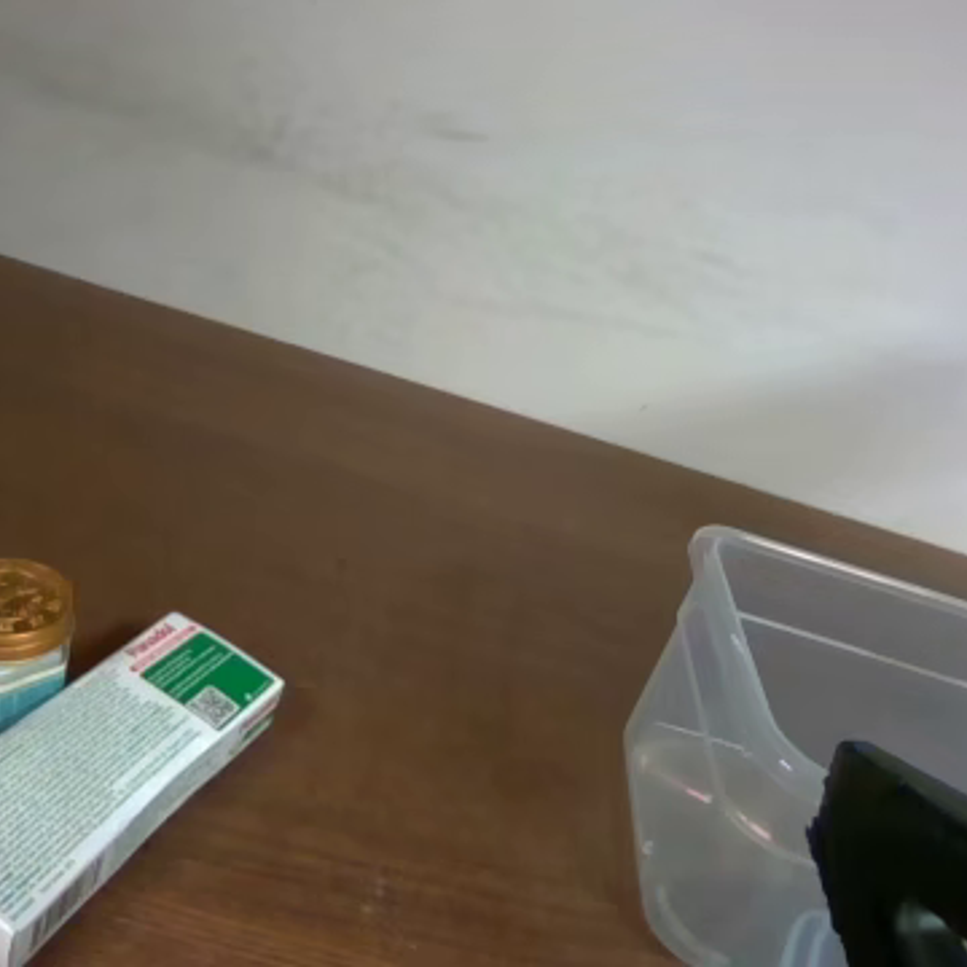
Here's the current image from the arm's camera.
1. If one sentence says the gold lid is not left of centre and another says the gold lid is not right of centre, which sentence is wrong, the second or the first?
the first
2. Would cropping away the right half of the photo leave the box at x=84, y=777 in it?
yes
